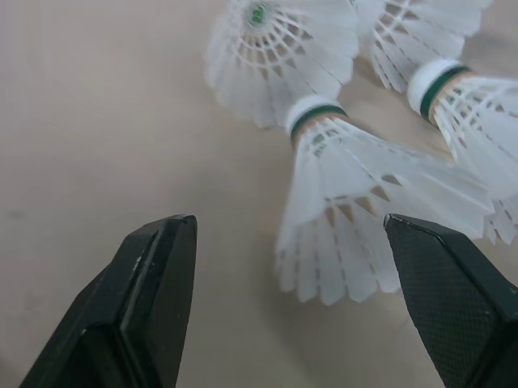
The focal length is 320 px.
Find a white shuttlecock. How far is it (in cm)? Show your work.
Location: (342, 236)
Opposite edges: (319, 297), (400, 146)
Apparent size = sqrt((400 - 319)^2 + (297 - 146)^2) = 171 px
Actual size ≈ 6.5 cm
Distance = focal length * actual size / apparent size = 320 * 6.5 / 171 = 12.2 cm
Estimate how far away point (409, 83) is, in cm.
15.8
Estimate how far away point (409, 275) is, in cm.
8.6
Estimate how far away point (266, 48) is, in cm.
15.2
